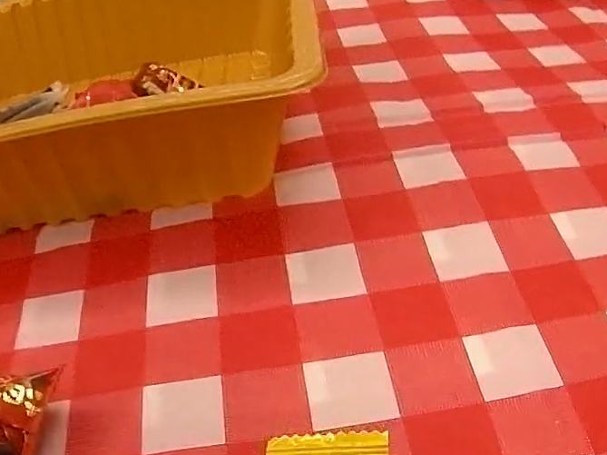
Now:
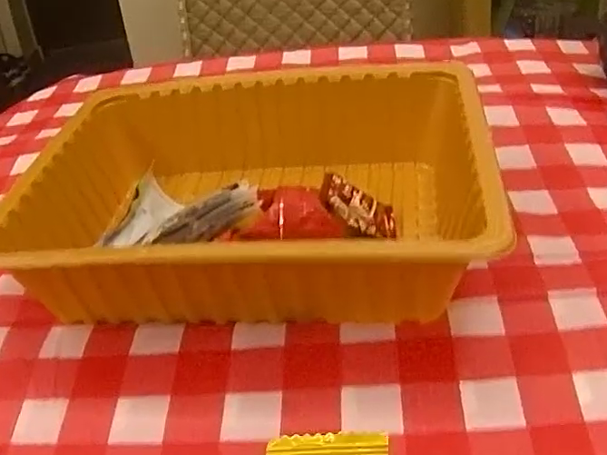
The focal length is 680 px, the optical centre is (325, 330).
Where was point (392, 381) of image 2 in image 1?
[207, 263]
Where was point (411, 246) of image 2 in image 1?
[205, 93]
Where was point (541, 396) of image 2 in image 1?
[385, 260]
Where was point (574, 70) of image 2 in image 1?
out of view
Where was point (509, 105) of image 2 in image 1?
out of view
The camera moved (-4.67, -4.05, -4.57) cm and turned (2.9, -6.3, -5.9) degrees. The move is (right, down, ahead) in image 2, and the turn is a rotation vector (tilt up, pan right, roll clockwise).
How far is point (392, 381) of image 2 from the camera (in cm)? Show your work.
In image 1: (207, 263)
Lens distortion: small
Corrected for the turn = (207, 263) rotated by (-2.9, 6.3, 5.9) degrees = (289, 290)
Disparity in x = 289 − 392 = -103 px
Pixels from centre = 289 − 325 = -36 px
Depth = (focal length × move right − pixels from centre × move ahead) ÷ disparity = (680 × (-4.67) − (-36) × (-4.57)) ÷ (-103) = (-3175.6 − 164.52) ÷ (-103) = -3340.12 ÷ (-103) = 32.4 cm
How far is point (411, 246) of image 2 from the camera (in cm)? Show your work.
In image 1: (205, 93)
Lens distortion: too large to triangulate
Depth ≈ 28.5 cm
